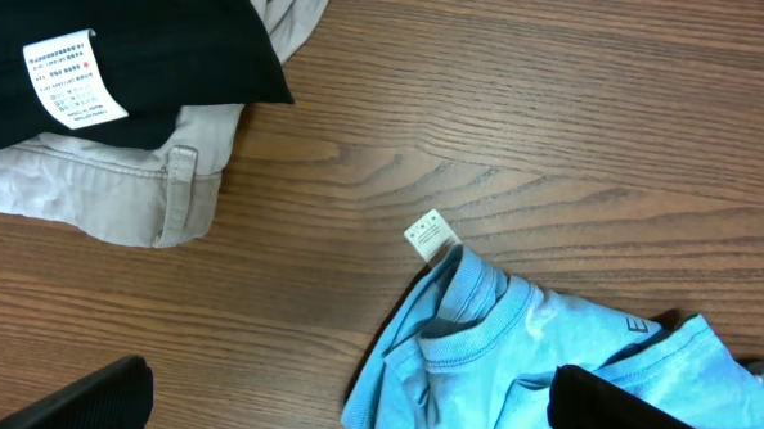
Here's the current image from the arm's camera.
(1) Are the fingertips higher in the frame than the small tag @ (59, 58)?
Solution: No
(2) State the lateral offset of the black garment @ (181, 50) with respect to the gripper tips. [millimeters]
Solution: 63mm left
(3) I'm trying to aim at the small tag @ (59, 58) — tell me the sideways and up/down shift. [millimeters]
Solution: 107mm left, 63mm up
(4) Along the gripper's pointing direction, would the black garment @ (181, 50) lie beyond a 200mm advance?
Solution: No
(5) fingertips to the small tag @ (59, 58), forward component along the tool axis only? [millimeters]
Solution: Roughly 92mm
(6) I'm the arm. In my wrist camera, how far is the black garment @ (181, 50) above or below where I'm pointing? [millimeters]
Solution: 65mm up
